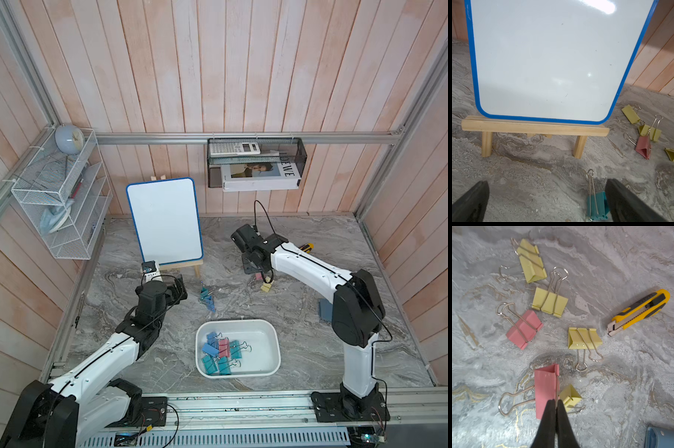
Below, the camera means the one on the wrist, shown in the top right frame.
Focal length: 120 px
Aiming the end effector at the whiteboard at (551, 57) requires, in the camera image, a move up.
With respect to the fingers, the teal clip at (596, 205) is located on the right.
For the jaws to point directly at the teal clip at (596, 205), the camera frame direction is down.
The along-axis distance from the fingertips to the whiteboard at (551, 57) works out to 10 centimeters.
